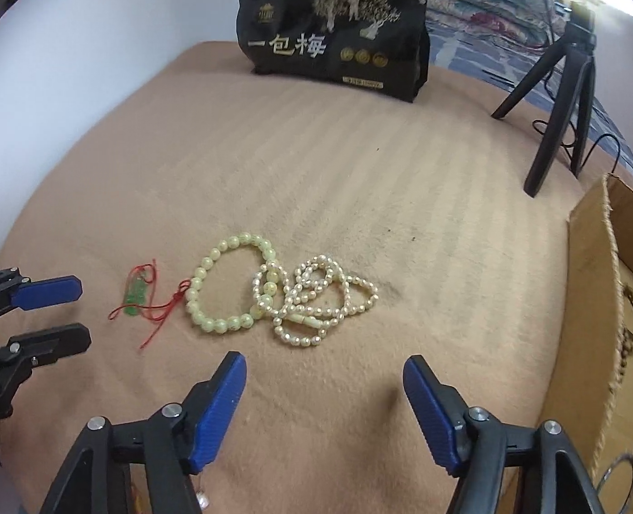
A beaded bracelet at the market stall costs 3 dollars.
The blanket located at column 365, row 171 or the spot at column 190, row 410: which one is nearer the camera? The nearer one is the spot at column 190, row 410.
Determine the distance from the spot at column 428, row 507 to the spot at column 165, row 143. About 35.9 centimeters.
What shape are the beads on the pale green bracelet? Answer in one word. Round
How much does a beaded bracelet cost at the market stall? A beaded bracelet costs 3 dollars at the market stall.
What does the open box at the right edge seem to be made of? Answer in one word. Cardboard
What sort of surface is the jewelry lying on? The jewelry is lying on a soft-looking tan fabric surface.
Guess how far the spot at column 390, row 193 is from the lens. It's roughly 18.5 centimeters from the lens.
